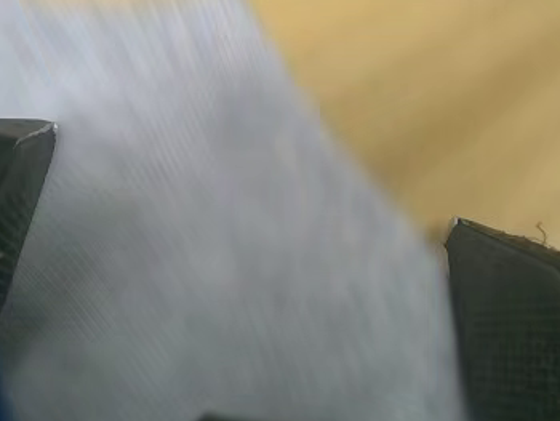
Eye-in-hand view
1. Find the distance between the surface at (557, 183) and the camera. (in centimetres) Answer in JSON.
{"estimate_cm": 13.8}
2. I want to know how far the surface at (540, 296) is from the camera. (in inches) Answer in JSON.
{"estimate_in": 3.3}
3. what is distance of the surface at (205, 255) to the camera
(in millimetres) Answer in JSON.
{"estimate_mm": 101}
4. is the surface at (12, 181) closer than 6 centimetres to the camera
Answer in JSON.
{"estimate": false}
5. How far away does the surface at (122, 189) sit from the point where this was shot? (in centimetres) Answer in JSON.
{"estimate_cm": 10.5}
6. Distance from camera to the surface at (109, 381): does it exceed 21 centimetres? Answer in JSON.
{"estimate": false}
